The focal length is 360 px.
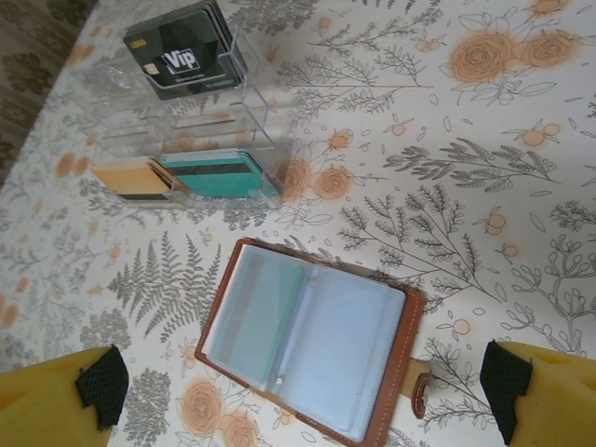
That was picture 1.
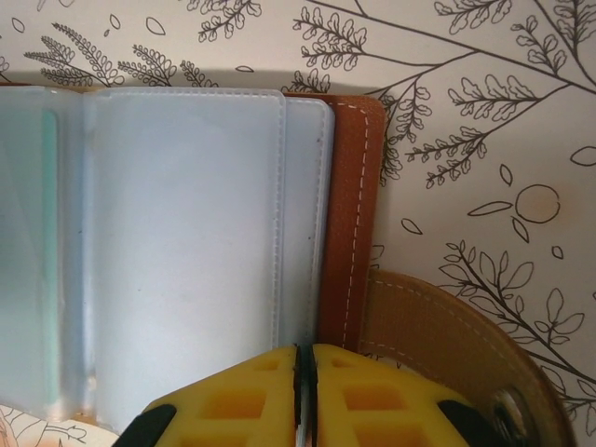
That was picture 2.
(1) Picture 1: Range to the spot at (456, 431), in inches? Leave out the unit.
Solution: 8
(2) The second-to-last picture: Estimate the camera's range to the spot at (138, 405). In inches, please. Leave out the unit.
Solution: 12
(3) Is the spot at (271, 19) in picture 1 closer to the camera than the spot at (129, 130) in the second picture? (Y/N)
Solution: N
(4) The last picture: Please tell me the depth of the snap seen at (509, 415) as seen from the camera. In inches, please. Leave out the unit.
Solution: 3
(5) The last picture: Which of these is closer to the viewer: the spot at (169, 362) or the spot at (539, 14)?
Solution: spot at (539, 14)
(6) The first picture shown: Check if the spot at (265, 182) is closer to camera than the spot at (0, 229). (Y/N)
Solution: Y
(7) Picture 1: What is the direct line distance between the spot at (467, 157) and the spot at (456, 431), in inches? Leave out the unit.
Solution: 7
